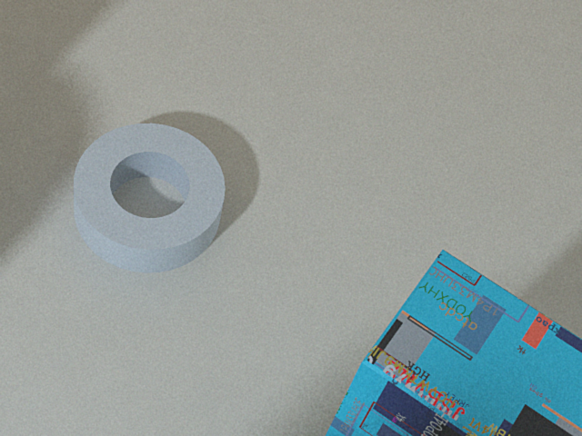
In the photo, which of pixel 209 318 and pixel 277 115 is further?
pixel 277 115

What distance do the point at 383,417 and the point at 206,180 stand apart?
0.679 ft

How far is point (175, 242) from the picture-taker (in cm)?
45.3

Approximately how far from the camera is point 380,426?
28.6 centimetres

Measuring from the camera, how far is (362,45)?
54.6 cm

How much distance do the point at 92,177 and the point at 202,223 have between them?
48mm

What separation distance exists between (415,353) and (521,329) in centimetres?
2.8

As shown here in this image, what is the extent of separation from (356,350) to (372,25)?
17.3 centimetres

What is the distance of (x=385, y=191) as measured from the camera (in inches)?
19.84

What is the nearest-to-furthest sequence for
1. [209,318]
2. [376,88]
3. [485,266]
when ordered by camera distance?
[209,318], [485,266], [376,88]

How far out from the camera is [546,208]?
51.2 centimetres

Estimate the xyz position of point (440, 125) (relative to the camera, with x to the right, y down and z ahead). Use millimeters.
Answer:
(69, -42, 528)

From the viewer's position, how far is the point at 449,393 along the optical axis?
0.267 meters

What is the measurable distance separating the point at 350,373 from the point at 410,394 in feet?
0.626

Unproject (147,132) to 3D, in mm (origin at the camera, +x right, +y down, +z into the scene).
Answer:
(-59, -36, 478)

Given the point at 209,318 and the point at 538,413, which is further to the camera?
the point at 209,318

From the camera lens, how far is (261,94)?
0.522m

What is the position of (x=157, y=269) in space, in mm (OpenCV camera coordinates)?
(-54, 21, 464)

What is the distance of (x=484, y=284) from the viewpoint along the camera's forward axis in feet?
0.931

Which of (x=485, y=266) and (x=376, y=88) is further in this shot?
(x=376, y=88)

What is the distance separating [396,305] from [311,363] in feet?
0.151

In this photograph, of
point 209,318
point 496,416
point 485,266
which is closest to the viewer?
point 496,416

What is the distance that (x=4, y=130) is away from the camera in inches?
19.30
